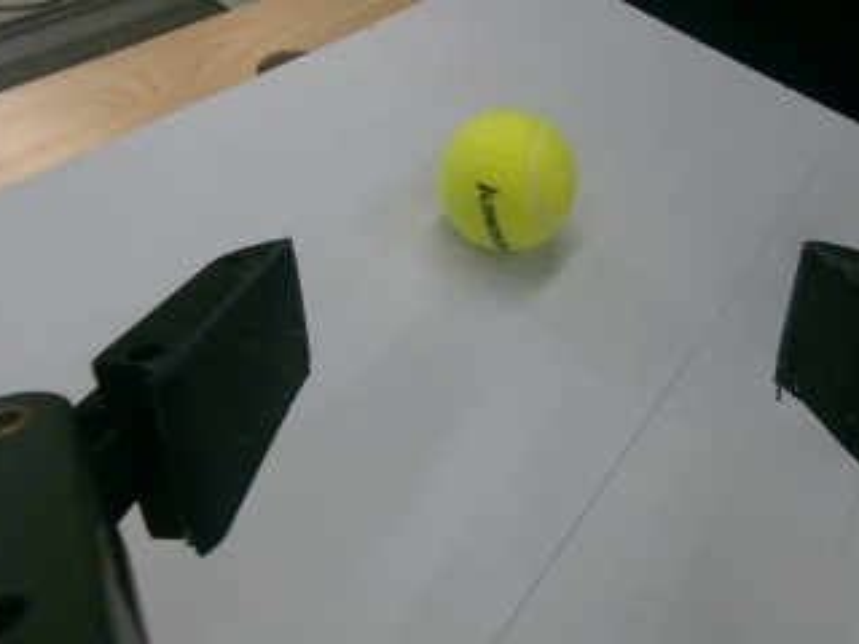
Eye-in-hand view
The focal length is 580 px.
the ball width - 0.062 metres
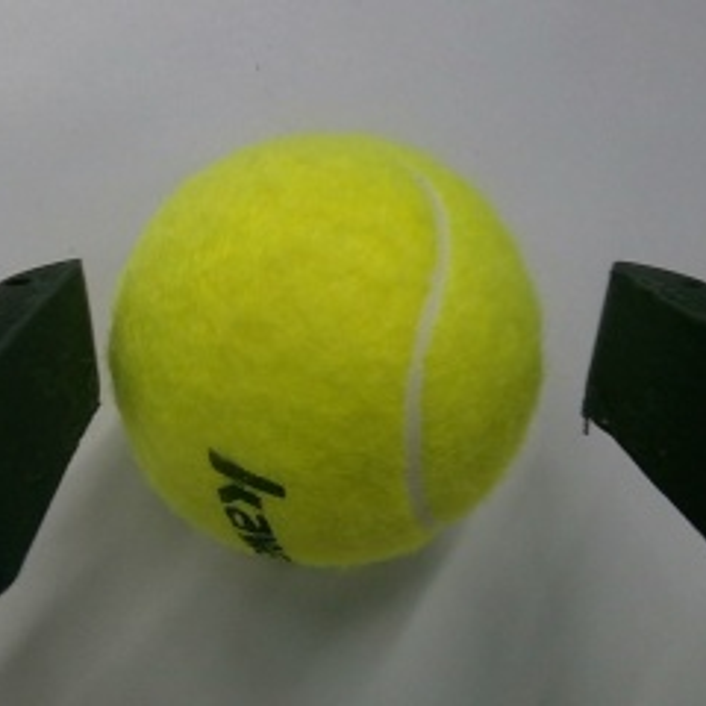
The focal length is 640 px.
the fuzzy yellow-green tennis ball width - 0.052 metres
